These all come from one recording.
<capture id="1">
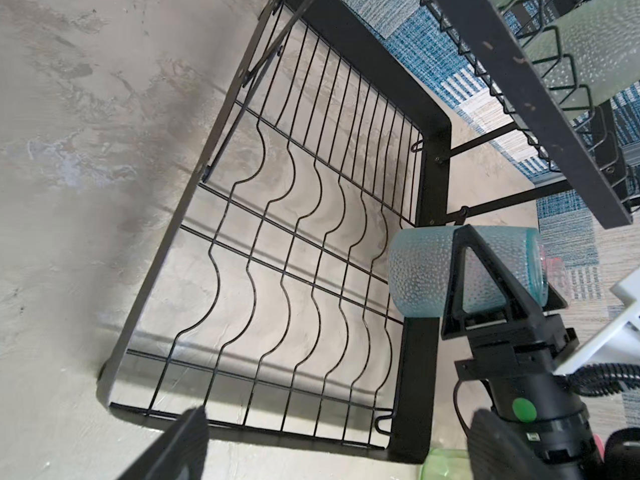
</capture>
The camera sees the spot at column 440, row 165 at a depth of 45.6 centimetres.
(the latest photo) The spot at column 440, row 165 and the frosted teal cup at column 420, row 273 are 22.5 centimetres apart.
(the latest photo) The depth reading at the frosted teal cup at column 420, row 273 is 28.6 centimetres.
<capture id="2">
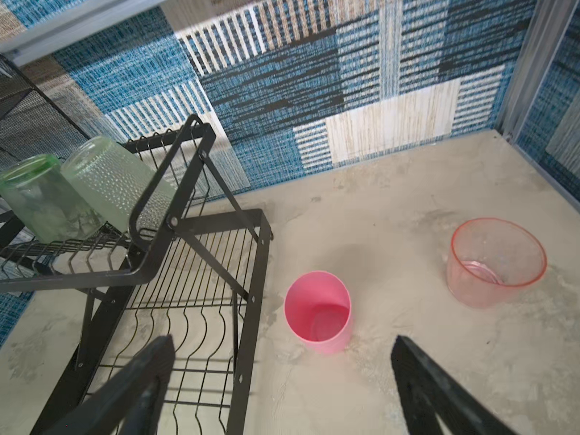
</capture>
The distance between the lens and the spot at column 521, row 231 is 28.4 centimetres.
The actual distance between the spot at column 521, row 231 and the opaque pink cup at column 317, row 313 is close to 26.6 centimetres.
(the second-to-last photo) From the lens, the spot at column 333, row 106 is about 41.8 centimetres away.
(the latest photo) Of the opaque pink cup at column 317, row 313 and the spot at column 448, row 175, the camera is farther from the spot at column 448, row 175.
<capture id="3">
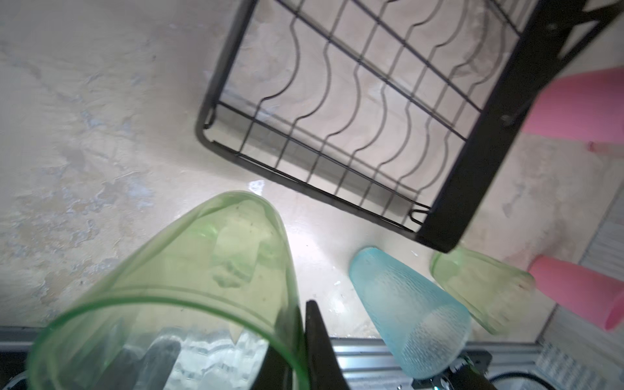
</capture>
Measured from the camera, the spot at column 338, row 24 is 20.7 centimetres away.
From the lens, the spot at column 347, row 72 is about 22.2 centimetres away.
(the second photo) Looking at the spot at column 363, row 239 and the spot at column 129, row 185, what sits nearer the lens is the spot at column 129, row 185.
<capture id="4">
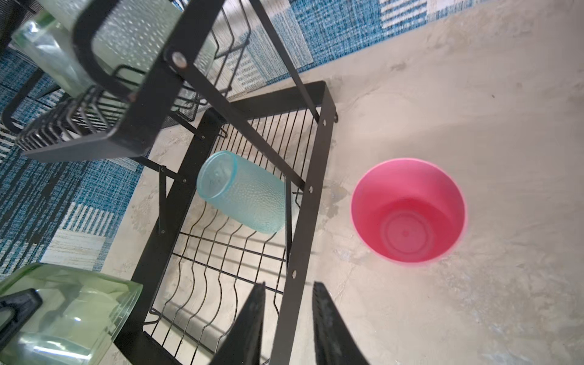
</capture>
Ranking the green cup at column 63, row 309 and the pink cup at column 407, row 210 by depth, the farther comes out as the pink cup.
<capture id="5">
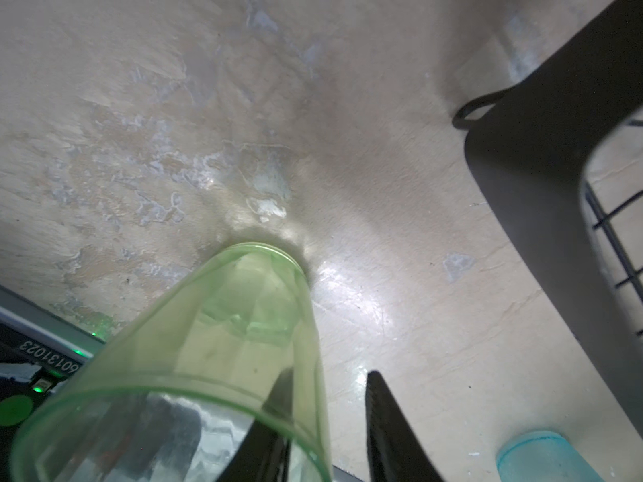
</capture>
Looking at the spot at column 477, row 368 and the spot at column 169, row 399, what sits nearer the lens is the spot at column 169, row 399.
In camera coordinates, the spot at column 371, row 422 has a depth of 8.7 centimetres.
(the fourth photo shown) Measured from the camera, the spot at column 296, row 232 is 23.3 centimetres away.
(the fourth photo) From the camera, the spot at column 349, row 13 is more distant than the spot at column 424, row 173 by 19.5 centimetres.
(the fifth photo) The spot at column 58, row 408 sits 12.8 centimetres from the camera.
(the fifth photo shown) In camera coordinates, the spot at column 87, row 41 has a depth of 11.1 centimetres.
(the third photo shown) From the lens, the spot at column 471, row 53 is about 24.9 centimetres away.
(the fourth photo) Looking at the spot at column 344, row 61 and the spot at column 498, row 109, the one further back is the spot at column 344, row 61.
